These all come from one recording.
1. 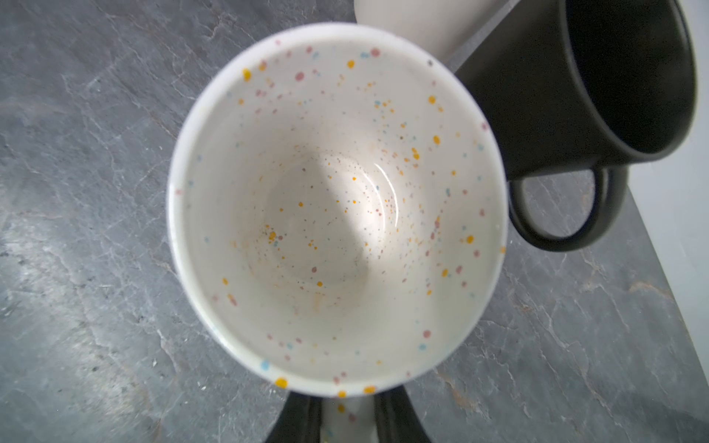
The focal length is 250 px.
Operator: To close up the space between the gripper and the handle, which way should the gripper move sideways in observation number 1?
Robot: right
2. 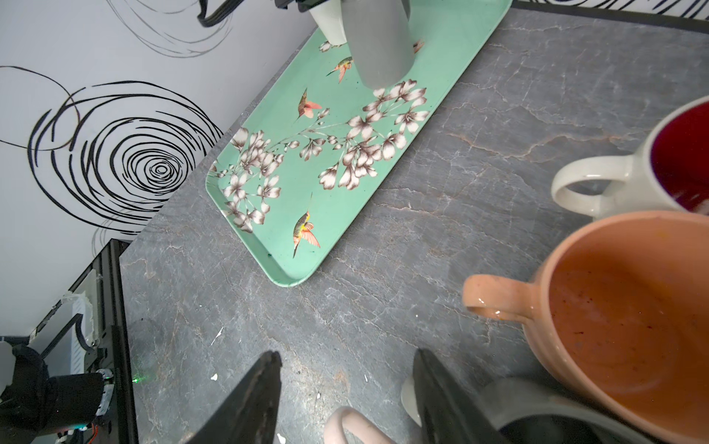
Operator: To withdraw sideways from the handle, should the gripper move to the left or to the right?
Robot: left
